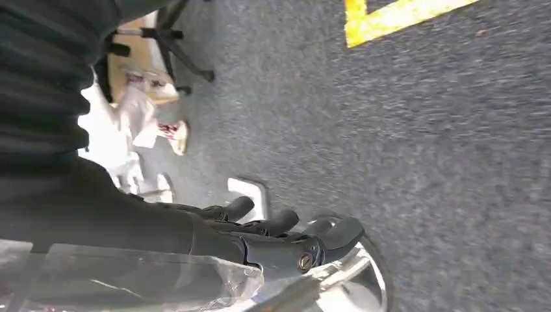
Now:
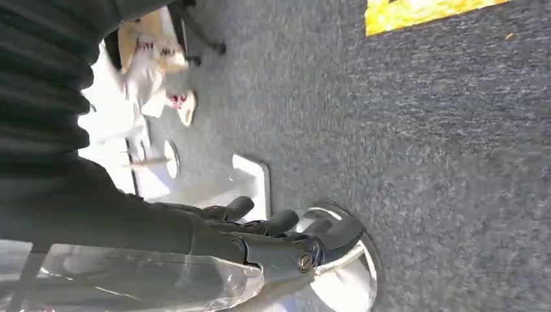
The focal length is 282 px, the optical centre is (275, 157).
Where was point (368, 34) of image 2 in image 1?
[349, 46]
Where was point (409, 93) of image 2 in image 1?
[394, 96]
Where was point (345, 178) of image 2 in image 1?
[342, 187]
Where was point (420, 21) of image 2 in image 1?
[397, 29]
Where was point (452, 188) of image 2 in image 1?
[448, 183]
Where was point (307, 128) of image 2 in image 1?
[300, 142]
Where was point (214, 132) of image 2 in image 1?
[207, 159]
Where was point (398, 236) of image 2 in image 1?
[401, 239]
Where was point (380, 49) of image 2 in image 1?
[362, 59]
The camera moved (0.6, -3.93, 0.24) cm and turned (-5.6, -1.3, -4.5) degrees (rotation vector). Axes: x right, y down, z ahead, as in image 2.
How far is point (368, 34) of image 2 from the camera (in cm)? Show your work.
Same point in image 1: (349, 46)
Lens distortion: small
Without the rotation = (349, 46) rotated by (5.6, 1.3, 4.5) degrees = (369, 19)
Disparity in y = 19 - 34 = -15 px
Pixels from centre = 19 - 157 = -138 px
Depth = (focal length × move down - pixels from centre × move ahead) / disparity = (282 × (-3.93) - (-138) × 0.24) / (-15) = (-1108.26 - (-33.12)) / (-15) = -1075.14 / (-15) = 71.7 cm
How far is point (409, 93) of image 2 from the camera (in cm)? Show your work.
Same point in image 1: (394, 96)
Lens distortion: small
Without the rotation = (394, 96) rotated by (5.6, 1.3, 4.5) degrees = (410, 76)
Disparity in y = 76 - 93 = -17 px
Pixels from centre = 76 - 157 = -81 px
Depth = (focal length × move down - pixels from centre × move ahead) / disparity = (282 × (-3.93) - (-81) × 0.24) / (-17) = (-1108.26 - (-19.44)) / (-17) = -1088.82 / (-17) = 64.0 cm
